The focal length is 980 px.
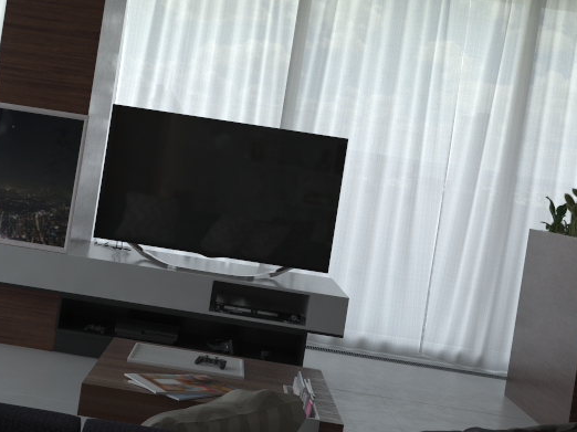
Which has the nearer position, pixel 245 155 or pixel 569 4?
pixel 245 155

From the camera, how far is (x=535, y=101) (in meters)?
6.46

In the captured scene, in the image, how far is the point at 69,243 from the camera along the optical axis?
481 centimetres

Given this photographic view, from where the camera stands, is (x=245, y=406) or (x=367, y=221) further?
(x=367, y=221)

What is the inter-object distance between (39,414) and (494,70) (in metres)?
5.22

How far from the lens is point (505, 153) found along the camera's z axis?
647cm

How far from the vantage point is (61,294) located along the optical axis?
15.8ft

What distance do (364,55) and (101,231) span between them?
2306mm

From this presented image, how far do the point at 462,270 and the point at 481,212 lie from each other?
1.29 feet

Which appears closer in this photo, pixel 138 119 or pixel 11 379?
pixel 11 379

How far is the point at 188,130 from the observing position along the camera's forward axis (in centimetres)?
501

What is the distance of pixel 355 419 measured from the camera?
4561mm

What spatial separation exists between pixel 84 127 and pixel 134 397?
2.18 meters

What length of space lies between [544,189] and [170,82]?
2.52 metres

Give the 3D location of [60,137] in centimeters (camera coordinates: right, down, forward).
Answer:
(-115, -39, 481)

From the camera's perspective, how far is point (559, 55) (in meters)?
6.45

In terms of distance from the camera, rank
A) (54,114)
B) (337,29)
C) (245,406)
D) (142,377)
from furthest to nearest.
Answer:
(337,29) > (54,114) > (142,377) > (245,406)

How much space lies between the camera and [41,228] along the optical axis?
4.81m

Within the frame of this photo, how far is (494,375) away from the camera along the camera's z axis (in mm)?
6384

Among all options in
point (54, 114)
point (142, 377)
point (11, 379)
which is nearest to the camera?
point (142, 377)

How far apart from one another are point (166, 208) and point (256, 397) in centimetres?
325

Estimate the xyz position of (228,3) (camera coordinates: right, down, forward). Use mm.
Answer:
(-391, -1382, 6291)

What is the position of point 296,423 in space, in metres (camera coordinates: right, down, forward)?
(0.01, 0.39, 1.89)
